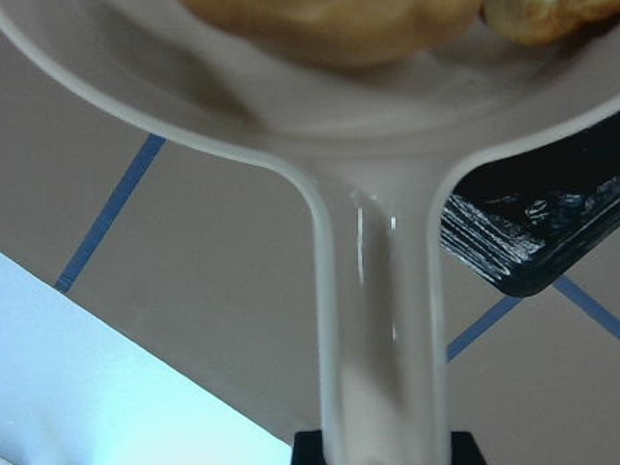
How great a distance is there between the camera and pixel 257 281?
460 millimetres

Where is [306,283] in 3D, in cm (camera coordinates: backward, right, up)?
(-45.5, -0.2, -3.8)

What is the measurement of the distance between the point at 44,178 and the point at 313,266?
0.199 m

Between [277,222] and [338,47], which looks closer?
[338,47]

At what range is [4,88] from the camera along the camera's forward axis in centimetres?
41.5

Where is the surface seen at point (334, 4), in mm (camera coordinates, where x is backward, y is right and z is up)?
(-180, 7, 65)

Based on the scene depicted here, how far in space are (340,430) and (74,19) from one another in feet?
0.473

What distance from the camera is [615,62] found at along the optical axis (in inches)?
6.93

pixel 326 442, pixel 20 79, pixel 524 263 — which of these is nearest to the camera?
pixel 326 442

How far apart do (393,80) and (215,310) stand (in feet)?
1.035

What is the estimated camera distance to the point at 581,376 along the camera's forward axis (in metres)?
0.456

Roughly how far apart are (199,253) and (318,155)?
0.999 feet

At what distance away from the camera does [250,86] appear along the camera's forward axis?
0.201 m

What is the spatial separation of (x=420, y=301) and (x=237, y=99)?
93mm

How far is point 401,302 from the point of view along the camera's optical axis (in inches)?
5.86

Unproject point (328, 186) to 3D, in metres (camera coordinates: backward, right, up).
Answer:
(-0.157, 0.005, 0.012)

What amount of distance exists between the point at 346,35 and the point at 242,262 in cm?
28.7

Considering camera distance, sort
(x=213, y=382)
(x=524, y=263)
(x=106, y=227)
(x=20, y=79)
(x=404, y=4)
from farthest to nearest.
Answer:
1. (x=213, y=382)
2. (x=106, y=227)
3. (x=20, y=79)
4. (x=524, y=263)
5. (x=404, y=4)

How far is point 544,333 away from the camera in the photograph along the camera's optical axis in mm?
443

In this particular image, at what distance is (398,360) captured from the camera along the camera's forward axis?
0.479 ft

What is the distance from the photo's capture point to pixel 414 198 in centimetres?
15.5

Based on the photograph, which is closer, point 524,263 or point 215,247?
point 524,263

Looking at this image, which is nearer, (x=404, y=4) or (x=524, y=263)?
(x=404, y=4)
